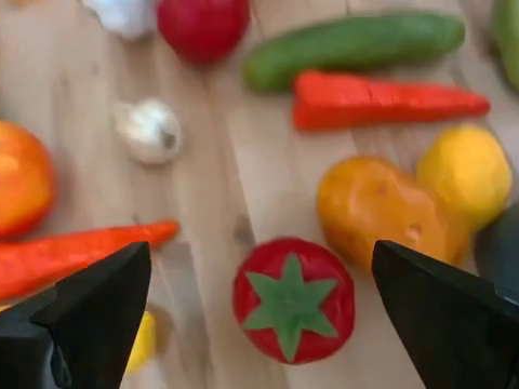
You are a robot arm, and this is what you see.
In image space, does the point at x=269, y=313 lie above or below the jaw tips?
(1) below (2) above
(1) below
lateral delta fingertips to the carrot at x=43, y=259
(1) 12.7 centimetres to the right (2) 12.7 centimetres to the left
(2) 12.7 centimetres to the left
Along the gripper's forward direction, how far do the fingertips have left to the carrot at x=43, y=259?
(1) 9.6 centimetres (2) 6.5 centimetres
(1) 9.6 centimetres
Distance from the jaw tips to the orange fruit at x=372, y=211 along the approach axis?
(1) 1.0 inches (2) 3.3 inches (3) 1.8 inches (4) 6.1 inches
(2) 3.3 inches
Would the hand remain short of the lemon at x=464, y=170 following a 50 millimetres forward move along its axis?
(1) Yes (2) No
(1) Yes
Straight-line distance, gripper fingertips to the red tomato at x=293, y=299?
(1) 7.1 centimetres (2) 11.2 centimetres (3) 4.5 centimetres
(1) 7.1 centimetres
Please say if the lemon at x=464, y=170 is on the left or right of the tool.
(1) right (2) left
(1) right
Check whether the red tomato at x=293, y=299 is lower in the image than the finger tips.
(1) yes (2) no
(1) yes
